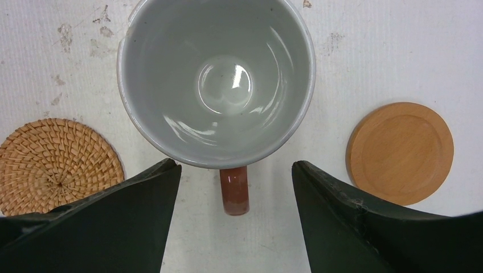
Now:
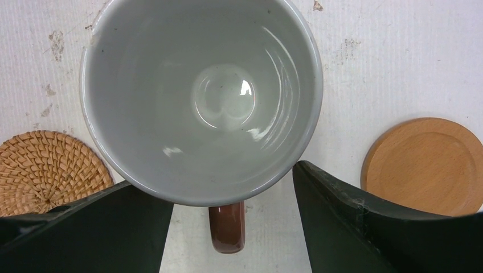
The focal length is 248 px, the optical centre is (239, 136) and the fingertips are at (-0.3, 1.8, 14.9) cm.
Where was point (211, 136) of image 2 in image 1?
[214, 119]
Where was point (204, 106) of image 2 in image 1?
[206, 93]
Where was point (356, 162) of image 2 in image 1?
[341, 143]
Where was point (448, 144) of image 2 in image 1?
[419, 125]
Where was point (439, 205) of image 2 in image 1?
[412, 178]
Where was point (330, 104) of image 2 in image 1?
[319, 91]
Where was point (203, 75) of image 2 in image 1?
[204, 65]
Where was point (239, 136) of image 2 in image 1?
[238, 120]
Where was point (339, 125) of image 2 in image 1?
[327, 110]
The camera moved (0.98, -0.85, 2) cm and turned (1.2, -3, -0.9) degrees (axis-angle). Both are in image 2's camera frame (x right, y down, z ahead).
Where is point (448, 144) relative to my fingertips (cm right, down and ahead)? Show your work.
Same point in image 1: (419, 125)
Lens distortion: small
Corrected for the turn = (419, 125) rotated by (-1.2, 3, 0.9) degrees = (440, 133)
Disparity in y = 133 - 144 = -11 px
Pixels from centre = 133 - 136 = -3 px
Depth = (focal length · move down - pixels from centre · move ahead) / disparity = (248 · (-0.85) - (-3) · 2) / (-11) = (-210.8 - (-6)) / (-11) = -204.8 / (-11) = 18.6 cm
Right of the camera ≈ 15.9 cm
Down from the camera ≈ 0.6 cm
From the fingertips = (right, down, depth) - fingertips = (15.9, 0.6, 18.6) - (-0.3, 1.8, 14.9) = (16.2, -1.2, 3.7) cm
Would closing now pinch that exact spot? no
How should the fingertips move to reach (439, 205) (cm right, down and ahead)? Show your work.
Same point in image 1: (412, 178)
Lens distortion: small
Corrected for the turn = (412, 178) rotated by (-1.2, 3, 0.9) degrees = (432, 188)
Disparity in y = 188 - 205 = -17 px
Pixels from centre = 188 - 136 = 52 px
Depth = (focal length · move down - pixels from centre · move ahead) / disparity = (248 · (-0.85) - 52 · 2) / (-17) = (-210.8 - 104) / (-17) = -314.8 / (-17) = 18.5 cm
Right of the camera ≈ 15.2 cm
Down from the camera ≈ 5.2 cm
From the fingertips = (right, down, depth) - fingertips = (15.2, 5.2, 18.5) - (-0.3, 1.8, 14.9) = (15.5, 3.4, 3.6) cm
Would closing now pinch that exact spot? no
